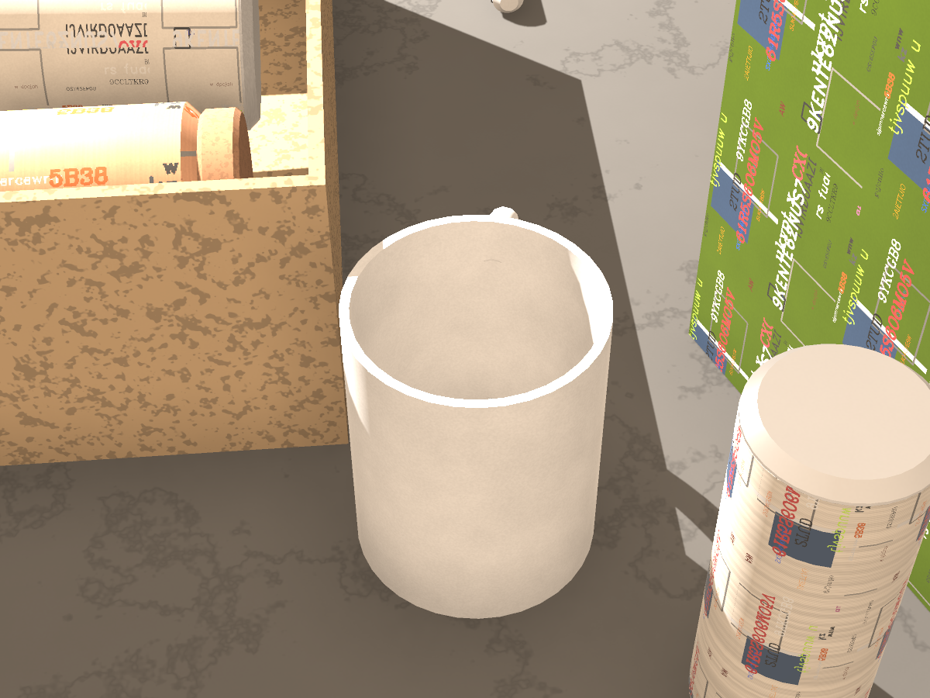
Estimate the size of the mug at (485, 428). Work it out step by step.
Actual span ≈ 12.9 cm
Edges: (467, 215), (502, 616)
Span in the image = sqrt((502 - 467)^2 + (616 - 215)^2) = 403 px
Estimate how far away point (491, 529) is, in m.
0.468
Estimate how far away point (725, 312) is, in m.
0.557
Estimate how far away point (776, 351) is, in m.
0.534
